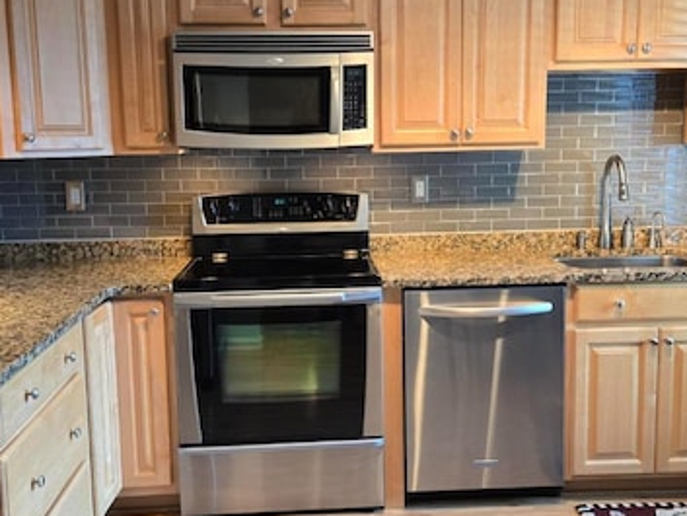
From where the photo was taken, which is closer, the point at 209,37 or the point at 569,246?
the point at 209,37

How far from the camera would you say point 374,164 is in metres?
3.31

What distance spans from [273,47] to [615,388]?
1.91m

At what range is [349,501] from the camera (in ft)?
9.59

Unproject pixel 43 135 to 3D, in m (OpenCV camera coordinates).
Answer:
(-1.12, -0.46, 2.76)

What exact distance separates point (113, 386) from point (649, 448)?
2120mm

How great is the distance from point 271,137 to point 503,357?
1256 mm

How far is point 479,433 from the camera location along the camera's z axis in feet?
9.60

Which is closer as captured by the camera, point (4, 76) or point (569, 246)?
point (4, 76)

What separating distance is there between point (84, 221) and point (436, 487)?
1.89 metres

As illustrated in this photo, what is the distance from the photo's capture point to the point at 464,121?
3.04 metres

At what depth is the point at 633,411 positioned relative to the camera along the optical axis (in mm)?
2952

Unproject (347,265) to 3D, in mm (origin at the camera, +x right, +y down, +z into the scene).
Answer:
(16, 32, 3027)

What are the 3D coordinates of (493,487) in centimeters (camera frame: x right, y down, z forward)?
(60, 92, 297)

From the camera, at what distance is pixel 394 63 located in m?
2.99

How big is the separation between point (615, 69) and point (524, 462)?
65.1 inches

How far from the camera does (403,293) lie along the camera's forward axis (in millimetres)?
2829

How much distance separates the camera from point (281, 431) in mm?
2872

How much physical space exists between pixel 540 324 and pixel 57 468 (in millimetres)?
1783

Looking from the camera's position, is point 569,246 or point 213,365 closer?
point 213,365

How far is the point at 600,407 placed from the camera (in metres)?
2.95
